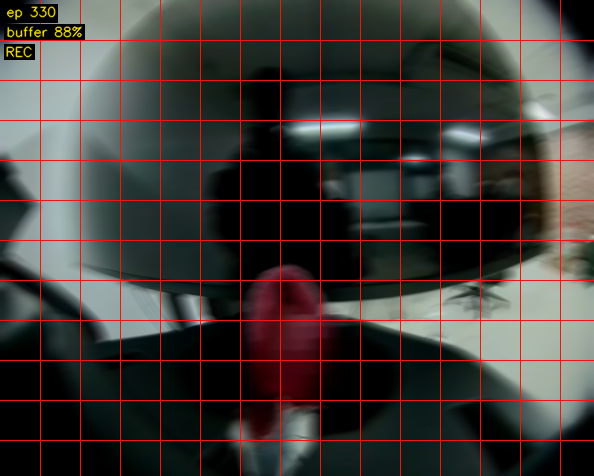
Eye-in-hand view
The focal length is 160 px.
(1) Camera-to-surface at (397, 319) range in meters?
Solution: 1.26 m
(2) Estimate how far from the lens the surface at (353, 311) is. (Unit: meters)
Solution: 1.33 m
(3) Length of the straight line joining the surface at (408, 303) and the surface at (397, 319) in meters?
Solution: 0.26 m
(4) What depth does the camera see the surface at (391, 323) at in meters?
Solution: 1.23 m
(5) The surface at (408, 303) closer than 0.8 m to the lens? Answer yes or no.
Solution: No
